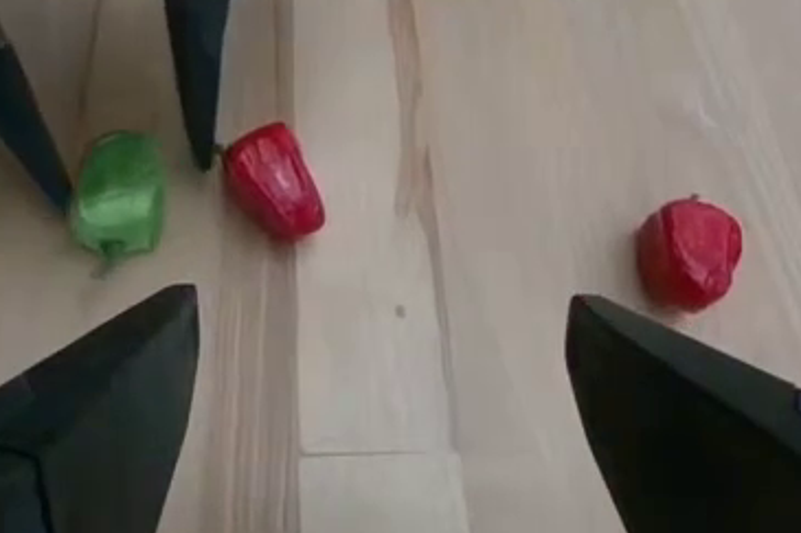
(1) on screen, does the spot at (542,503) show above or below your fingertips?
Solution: below
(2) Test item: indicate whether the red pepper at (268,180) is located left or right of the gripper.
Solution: left
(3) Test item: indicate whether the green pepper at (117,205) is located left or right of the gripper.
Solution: left
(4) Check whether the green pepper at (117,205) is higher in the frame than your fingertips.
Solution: yes
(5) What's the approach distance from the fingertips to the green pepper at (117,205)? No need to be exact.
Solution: 4 inches
